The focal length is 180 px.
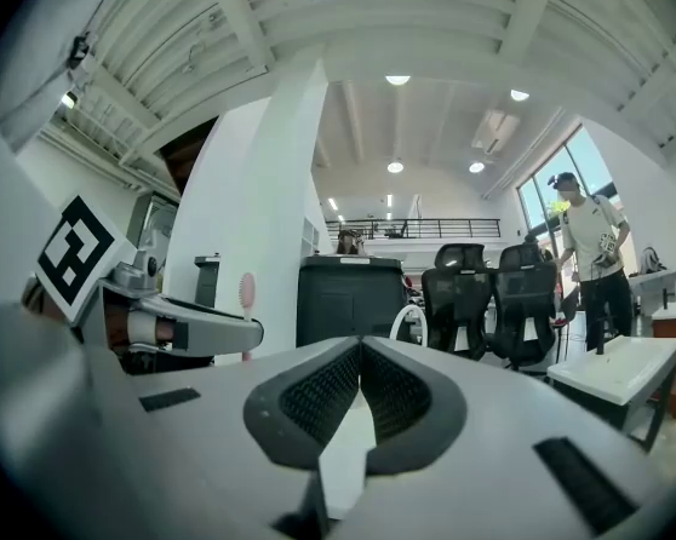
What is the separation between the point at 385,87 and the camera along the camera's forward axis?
293.9cm

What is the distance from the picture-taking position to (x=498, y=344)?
37.85 inches

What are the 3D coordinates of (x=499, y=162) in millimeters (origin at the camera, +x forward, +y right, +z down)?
(3846, 5066, -3296)

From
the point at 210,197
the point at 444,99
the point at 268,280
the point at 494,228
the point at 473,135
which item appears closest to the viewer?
the point at 268,280

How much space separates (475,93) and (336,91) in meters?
3.404

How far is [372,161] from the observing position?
5584 millimetres

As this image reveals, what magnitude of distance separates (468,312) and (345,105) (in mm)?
5289

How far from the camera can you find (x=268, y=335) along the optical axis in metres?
0.583

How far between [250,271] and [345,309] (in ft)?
1.421

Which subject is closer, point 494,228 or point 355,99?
point 355,99

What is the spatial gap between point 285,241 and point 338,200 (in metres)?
6.175

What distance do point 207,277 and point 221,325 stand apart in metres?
1.160

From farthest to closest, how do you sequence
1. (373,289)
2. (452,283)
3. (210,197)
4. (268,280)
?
(210,197), (452,283), (373,289), (268,280)

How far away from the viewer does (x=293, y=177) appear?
710 millimetres

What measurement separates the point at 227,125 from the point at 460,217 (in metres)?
6.525

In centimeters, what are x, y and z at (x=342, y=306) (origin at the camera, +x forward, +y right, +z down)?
(82.0, 1.8, 16.6)

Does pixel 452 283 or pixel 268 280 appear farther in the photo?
pixel 452 283

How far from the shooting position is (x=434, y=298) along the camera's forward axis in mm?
1013

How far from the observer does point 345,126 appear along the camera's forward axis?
4.329 meters

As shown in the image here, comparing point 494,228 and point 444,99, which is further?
point 494,228

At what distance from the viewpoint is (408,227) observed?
587.4cm

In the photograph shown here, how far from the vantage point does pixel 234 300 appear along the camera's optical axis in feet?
1.909

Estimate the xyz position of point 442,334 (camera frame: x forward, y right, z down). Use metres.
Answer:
(1.050, 0.662, 0.436)
